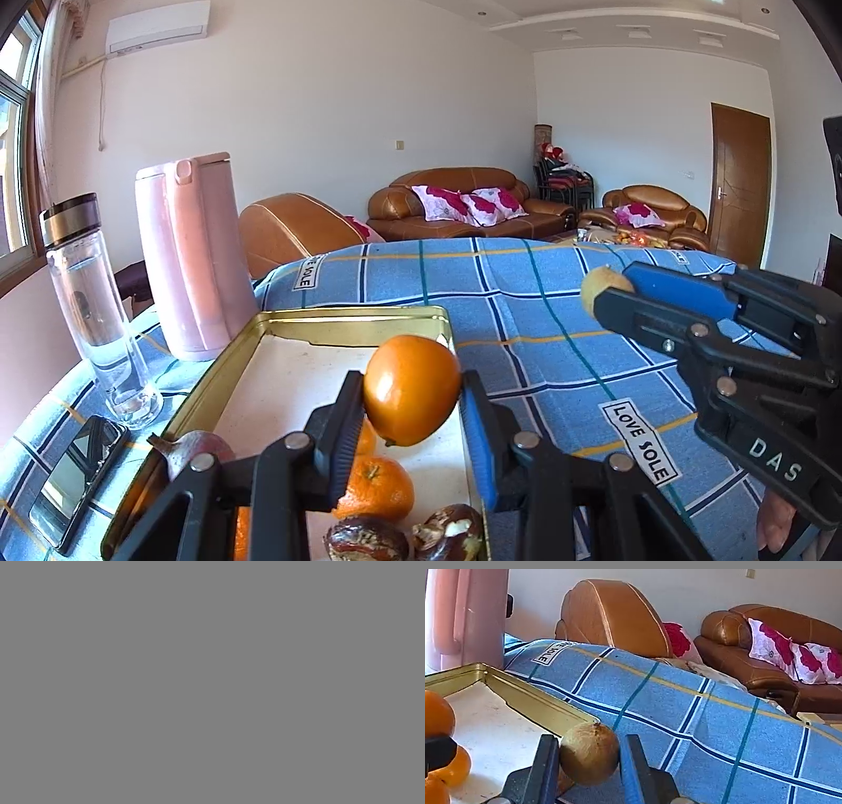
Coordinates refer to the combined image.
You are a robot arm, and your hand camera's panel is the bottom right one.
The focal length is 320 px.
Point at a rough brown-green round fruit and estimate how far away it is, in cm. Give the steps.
Location: (589, 754)
Endpoints: (589, 724), (589, 785)
Size in pixels = 785 − 724 = 61 px
Real size ≈ 2.4 cm
Depth = focal length × real size / size in pixels = 320 × 2.4 / 61 = 12.6 cm
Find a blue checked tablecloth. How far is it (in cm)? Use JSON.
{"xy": [791, 772], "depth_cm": 29.7}
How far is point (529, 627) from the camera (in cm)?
255.3
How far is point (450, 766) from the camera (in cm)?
23.8
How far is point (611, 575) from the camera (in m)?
2.48
